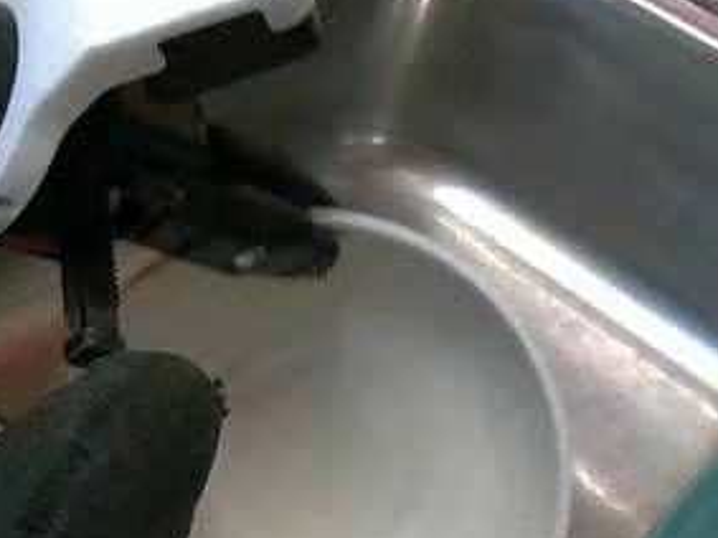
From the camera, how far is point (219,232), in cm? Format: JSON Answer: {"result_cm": 29.0}
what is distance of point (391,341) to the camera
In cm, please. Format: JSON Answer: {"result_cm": 35.2}
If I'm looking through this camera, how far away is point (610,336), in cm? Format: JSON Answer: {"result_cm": 51.5}
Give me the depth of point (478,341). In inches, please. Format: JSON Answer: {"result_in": 13.1}
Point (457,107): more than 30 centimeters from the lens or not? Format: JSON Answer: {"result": true}
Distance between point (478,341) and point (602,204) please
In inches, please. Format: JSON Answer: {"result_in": 8.3}
